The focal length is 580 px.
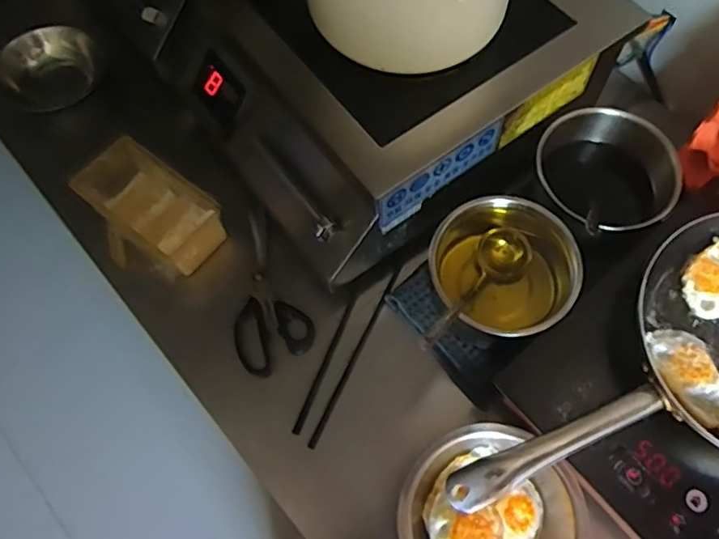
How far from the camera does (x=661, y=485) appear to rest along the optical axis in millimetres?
571

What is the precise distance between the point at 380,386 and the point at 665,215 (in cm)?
42.2

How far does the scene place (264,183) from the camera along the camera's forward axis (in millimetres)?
759

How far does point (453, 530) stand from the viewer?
1.996 feet

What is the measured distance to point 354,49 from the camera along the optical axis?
0.655 m

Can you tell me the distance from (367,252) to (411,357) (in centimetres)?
20.2

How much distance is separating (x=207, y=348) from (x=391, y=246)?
0.859 feet

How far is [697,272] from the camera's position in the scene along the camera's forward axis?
2.092ft

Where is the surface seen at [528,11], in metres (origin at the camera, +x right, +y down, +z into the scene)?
(0.266, -0.407, 0.896)

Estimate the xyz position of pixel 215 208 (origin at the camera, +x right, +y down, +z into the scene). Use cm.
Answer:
(-18.5, -7.9, 76.0)

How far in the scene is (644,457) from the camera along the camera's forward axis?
1.919ft

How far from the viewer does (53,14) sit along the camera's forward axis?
1080mm

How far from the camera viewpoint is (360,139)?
64.5 cm

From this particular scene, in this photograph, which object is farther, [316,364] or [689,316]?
[316,364]

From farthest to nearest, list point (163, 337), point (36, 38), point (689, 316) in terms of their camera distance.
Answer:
point (36, 38), point (163, 337), point (689, 316)

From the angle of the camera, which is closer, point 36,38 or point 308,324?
point 308,324

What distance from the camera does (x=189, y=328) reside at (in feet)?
2.419

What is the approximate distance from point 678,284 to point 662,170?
0.153 meters

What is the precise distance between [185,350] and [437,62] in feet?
1.500

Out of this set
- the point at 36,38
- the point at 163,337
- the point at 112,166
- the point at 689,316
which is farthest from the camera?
the point at 36,38

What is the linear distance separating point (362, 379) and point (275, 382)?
0.362 feet

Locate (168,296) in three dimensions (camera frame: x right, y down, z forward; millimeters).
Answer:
(-240, 34, 745)
